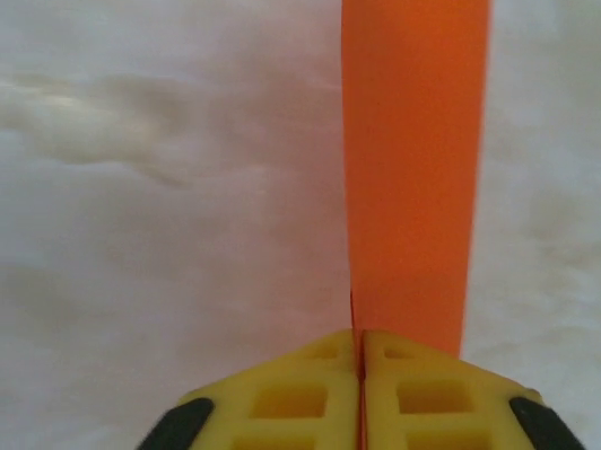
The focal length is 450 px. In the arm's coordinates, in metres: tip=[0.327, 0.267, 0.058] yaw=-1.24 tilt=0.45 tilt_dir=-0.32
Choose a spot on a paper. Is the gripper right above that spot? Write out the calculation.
Paper: at (416, 134)
Spot straight below the gripper: (316, 280)
Error right in the picture ≈ 0.035 m
Error up in the picture ≈ 0.045 m
Picture right, in the arm's axes = (cos(yaw), sin(yaw)) = (cos(-1.24), sin(-1.24)) = (0.325, -0.946)
Picture up, in the arm's axes = (-sin(yaw), cos(yaw)) = (0.946, 0.325)
Move = error right · picture right + error up · picture up = 0.035 · (0.325, -0.946) + 0.045 · (0.946, 0.325) = (0.054, -0.018) m
Goal = tip + move = (0.327, 0.267) + (0.054, -0.018) = (0.381, 0.249) m
Distance to move = √(0.054² + (-0.018)²) = 0.057 m
Lined up (within 0.02 m)? 0.057 ≥ 0.02, so no
